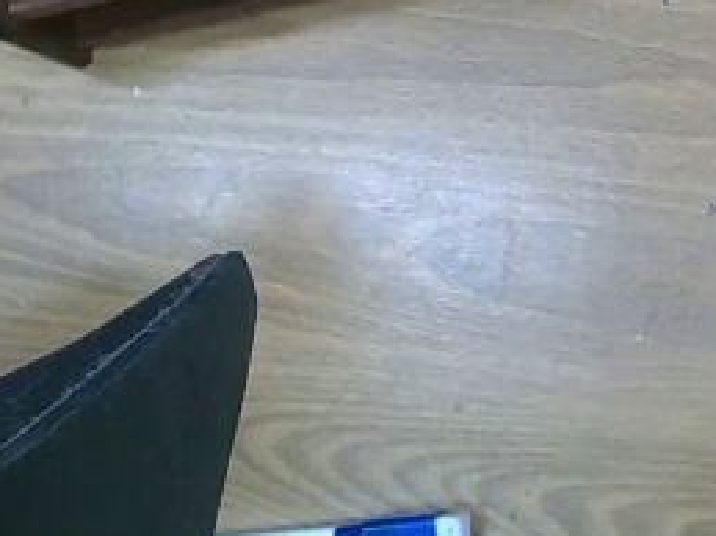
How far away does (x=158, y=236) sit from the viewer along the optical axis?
0.38 meters

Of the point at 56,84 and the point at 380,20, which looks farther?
the point at 56,84

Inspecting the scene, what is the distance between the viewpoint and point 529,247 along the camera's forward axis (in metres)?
0.33

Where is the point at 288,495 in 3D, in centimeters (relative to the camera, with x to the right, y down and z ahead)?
(-2.0, 7.0, 35.6)

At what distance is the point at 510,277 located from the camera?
33.5 cm

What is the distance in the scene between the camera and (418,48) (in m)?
0.35

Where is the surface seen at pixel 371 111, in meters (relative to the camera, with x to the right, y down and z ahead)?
(0.005, -0.052, 0.359)

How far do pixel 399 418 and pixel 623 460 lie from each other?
2.76 inches

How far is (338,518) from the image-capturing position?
1.144ft

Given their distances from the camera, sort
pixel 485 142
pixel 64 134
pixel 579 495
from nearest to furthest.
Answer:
pixel 579 495 < pixel 485 142 < pixel 64 134

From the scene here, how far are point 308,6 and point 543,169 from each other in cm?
10.2

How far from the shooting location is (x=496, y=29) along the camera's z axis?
34.5 cm

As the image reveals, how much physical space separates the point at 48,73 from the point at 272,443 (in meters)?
0.16

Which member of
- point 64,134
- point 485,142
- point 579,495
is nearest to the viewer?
point 579,495

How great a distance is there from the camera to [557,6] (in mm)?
338

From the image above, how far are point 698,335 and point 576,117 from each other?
77 mm

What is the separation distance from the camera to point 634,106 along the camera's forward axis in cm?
32.5

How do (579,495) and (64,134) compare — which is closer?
(579,495)

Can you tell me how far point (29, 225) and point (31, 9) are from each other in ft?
0.27

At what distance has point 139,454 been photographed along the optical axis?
0.11 meters

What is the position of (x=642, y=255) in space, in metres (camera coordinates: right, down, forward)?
(0.085, -0.003, 0.320)

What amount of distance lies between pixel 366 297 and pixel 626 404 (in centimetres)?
8.9
